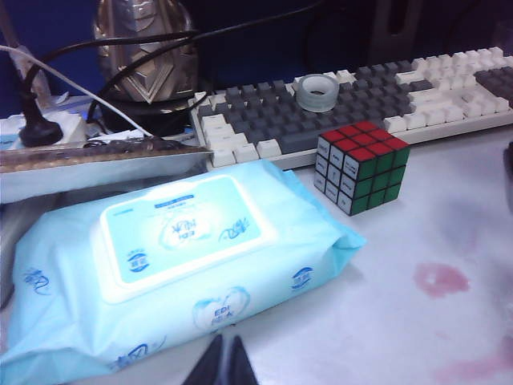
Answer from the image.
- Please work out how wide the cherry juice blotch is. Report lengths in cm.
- Looks like 3.7 centimetres.
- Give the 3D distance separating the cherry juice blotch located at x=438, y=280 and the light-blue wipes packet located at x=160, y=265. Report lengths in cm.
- roughly 19.4 centimetres
